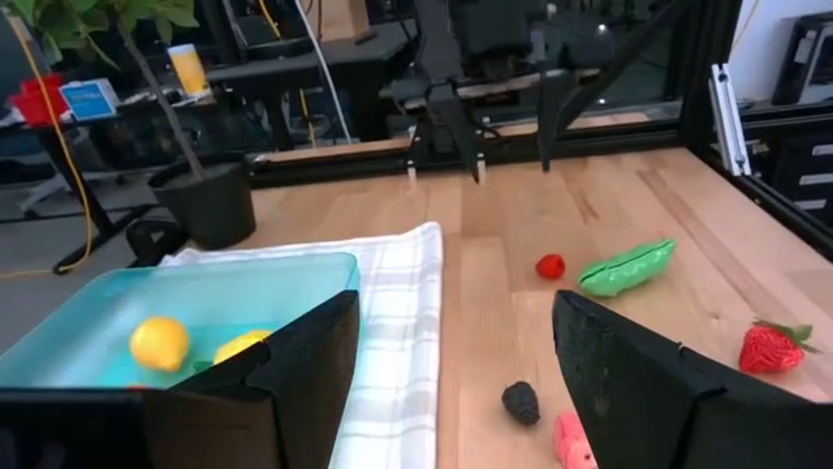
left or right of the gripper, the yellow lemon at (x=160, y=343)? left
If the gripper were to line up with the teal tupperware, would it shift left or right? left
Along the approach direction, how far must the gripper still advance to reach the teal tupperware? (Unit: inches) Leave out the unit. 10.0
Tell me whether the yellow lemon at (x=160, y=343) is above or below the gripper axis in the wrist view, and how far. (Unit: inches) 5.6 down
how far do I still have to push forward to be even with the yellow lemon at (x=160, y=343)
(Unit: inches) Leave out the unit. 7.7
